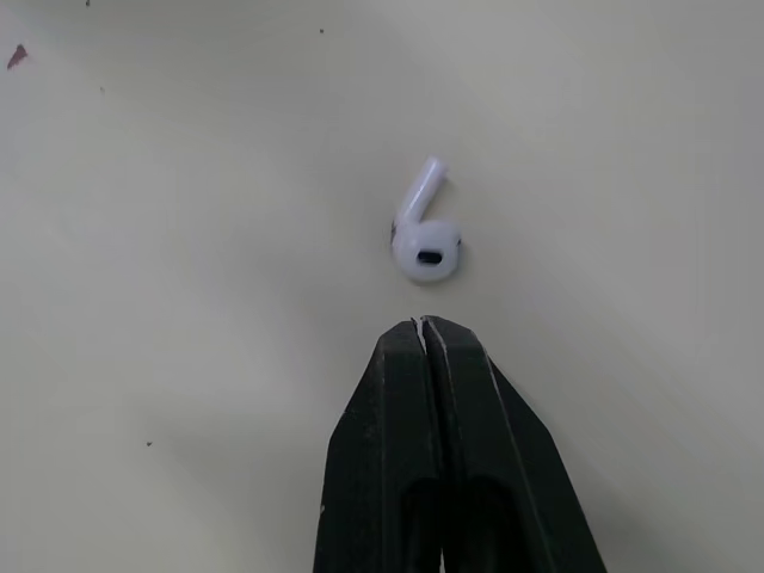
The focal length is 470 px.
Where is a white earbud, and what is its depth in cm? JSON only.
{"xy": [425, 245], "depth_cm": 11.3}
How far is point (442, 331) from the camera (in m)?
0.09
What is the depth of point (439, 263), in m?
0.11
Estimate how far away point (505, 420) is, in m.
0.06
